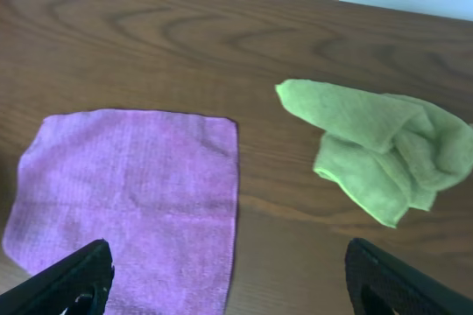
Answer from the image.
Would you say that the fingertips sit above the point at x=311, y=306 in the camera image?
Yes
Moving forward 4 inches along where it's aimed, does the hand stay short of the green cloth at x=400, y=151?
Yes
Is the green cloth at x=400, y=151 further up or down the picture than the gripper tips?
Up
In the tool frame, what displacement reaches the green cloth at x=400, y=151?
Right by 8.5 inches; down by 2.7 inches; forward by 9.9 inches
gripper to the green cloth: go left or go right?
Right
